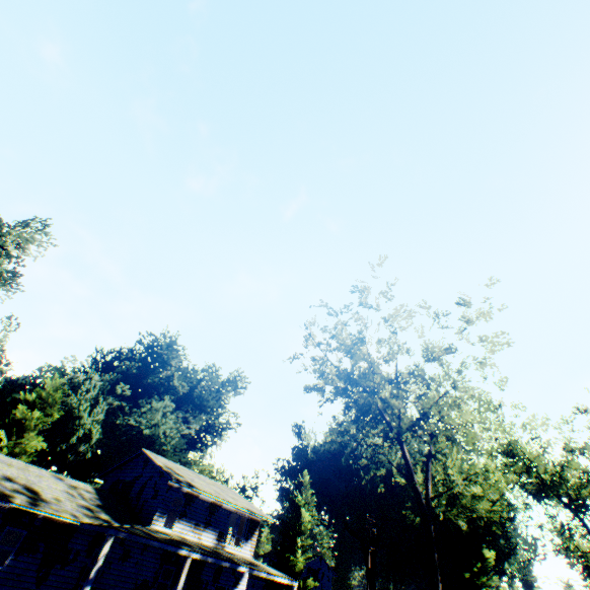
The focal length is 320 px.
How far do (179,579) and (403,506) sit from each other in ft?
171

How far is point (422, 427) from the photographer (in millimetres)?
24653

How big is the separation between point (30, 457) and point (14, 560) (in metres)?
17.0

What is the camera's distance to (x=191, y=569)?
23779mm

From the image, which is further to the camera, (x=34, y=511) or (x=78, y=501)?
(x=78, y=501)

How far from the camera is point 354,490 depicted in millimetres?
61797

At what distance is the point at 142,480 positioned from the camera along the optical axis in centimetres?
2659

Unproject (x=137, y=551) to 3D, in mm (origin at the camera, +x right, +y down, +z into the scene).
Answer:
(-10046, 16534, 21592)

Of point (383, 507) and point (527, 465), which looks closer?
point (527, 465)

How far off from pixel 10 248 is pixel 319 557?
73412mm

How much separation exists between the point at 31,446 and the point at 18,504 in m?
16.7

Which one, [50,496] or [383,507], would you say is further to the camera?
[383,507]

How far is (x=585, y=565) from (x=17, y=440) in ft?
248

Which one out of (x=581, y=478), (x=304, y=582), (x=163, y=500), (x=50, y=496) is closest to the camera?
(x=50, y=496)

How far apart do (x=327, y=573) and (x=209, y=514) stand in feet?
186

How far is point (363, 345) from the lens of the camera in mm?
24505

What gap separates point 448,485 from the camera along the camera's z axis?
67.6 ft

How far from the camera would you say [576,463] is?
36312 millimetres

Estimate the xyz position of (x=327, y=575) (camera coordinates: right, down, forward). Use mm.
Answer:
(6721, 55729, 65559)

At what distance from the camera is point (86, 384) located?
41.1 m

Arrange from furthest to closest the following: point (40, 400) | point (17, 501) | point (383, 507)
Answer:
point (383, 507), point (40, 400), point (17, 501)

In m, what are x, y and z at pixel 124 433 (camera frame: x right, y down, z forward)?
(-19.97, 16.37, 39.28)

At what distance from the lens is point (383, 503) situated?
211ft
